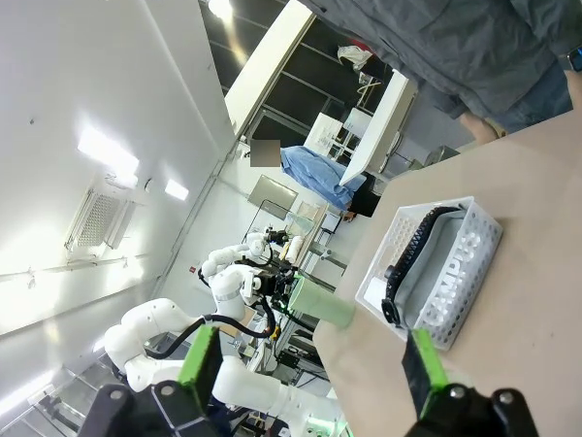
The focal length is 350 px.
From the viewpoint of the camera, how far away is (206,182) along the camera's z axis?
5121mm

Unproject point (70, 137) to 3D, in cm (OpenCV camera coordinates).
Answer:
(-141.6, -52.8, 189.6)

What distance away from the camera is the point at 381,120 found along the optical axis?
2024 millimetres

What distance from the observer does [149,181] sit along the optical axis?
3.40 metres

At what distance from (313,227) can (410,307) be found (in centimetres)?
186.9

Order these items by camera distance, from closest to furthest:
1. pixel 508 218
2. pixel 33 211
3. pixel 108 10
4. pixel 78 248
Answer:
pixel 508 218
pixel 108 10
pixel 33 211
pixel 78 248

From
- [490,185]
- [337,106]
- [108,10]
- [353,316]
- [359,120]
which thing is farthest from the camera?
[337,106]

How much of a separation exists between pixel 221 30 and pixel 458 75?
4974mm

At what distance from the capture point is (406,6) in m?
0.47

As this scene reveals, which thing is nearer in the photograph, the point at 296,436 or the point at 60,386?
the point at 296,436

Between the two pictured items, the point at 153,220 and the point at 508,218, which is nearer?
the point at 508,218

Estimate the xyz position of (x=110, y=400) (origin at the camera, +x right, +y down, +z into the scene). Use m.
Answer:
(-0.060, 0.060, 0.093)

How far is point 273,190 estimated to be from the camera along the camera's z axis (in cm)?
511.4

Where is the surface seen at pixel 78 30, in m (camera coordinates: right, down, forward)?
(-1.166, -1.038, 1.469)

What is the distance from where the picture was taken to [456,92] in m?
0.59

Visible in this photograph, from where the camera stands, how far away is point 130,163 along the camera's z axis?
279.7cm

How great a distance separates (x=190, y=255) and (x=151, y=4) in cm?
375.1

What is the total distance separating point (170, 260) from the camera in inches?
198.10

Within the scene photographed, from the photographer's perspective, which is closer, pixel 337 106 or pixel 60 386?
pixel 60 386

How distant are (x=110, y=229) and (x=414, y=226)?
2832mm

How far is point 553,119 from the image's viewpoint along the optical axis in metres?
0.40

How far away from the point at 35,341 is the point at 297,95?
470.3 centimetres

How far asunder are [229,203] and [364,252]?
13.924 ft
